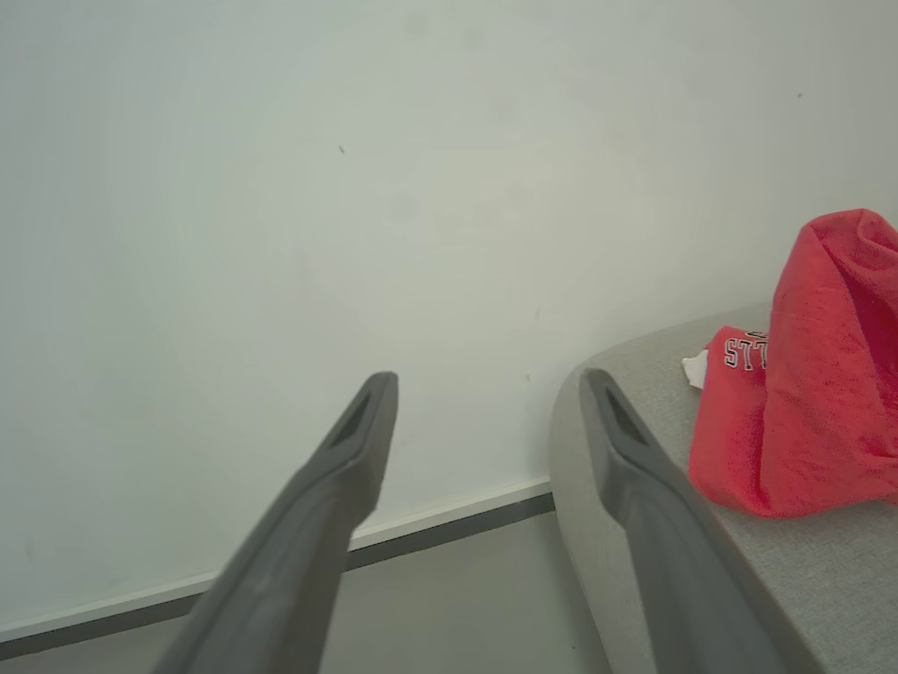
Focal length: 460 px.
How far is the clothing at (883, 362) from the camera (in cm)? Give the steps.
Real span ≈ 15.4 cm
Opposite edges: (876, 214), (891, 502)
Span in the image = sqrt((891 - 876)^2 + (502 - 214)^2) = 288 px
Depth = focal length * real span / span in the image = 460 * 15.4 / 288 = 24.6 cm
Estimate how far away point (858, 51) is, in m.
0.540
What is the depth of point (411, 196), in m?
0.528
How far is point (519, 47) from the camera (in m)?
0.486
